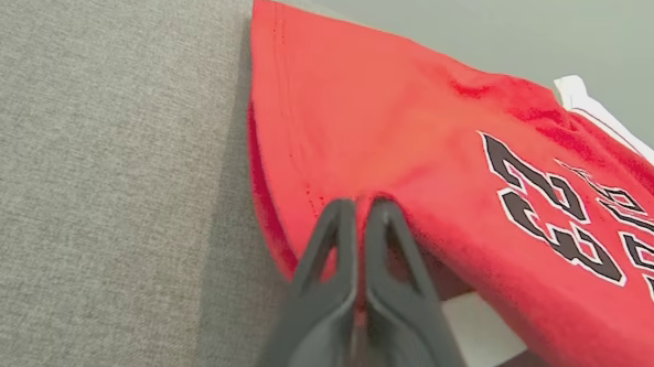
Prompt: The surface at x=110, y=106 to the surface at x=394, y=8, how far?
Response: 547 mm

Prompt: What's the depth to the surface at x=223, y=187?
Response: 206 mm

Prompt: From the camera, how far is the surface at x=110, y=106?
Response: 210 mm

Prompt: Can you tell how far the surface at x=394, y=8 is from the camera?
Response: 691 mm

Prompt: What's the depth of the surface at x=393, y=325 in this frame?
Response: 75 mm

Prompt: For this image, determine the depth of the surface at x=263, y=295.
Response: 183 mm

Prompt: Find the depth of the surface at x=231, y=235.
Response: 193 mm

